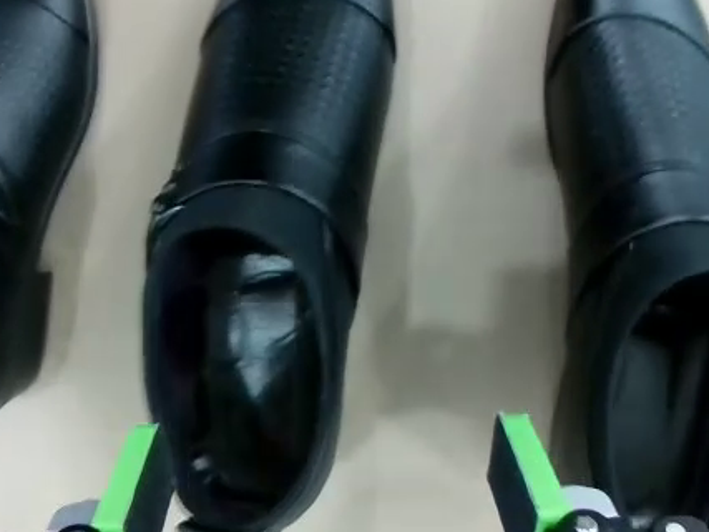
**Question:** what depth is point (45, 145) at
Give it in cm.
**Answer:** 24.5 cm

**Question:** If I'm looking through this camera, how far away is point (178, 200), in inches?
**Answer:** 7.4 in

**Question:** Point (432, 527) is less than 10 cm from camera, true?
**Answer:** No

